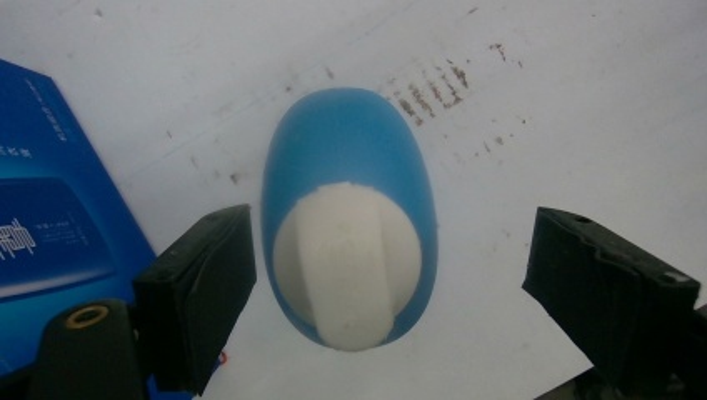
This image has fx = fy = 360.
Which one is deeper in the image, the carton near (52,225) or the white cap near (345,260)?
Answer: the carton
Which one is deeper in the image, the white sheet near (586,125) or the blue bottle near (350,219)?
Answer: the white sheet
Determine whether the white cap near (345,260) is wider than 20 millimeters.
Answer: yes
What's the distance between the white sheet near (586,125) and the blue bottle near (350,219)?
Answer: approx. 10.3 inches
